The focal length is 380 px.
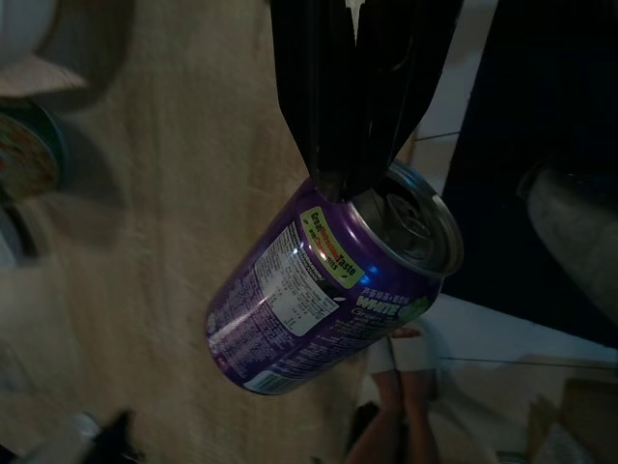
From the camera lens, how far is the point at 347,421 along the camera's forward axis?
0.264 meters

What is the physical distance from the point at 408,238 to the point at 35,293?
1.267 ft

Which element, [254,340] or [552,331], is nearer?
[254,340]

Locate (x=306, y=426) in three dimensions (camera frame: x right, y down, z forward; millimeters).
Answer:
(-4, 134, 285)

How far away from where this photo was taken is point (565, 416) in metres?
0.978

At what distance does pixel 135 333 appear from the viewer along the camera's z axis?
1.060ft

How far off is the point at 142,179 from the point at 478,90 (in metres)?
0.748

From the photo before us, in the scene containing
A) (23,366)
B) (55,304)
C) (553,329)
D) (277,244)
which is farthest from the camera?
(553,329)

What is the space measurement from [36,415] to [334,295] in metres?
0.535

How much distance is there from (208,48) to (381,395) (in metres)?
1.017

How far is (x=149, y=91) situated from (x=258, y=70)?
0.244 ft

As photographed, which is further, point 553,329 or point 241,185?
point 553,329

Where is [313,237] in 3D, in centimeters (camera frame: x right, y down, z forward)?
(0.0, -0.2, 12.1)

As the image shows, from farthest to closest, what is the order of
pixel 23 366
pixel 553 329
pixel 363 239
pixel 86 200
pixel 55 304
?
pixel 553 329, pixel 23 366, pixel 55 304, pixel 86 200, pixel 363 239

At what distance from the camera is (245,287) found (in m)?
0.154

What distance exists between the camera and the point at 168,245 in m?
0.265

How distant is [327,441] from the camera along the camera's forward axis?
0.281 metres

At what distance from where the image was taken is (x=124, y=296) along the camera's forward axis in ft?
1.012

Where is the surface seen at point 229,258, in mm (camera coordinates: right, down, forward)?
(-52, 10, 247)

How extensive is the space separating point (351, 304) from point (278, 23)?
0.081m

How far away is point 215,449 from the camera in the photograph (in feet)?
1.138

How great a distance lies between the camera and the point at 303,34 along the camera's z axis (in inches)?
2.51
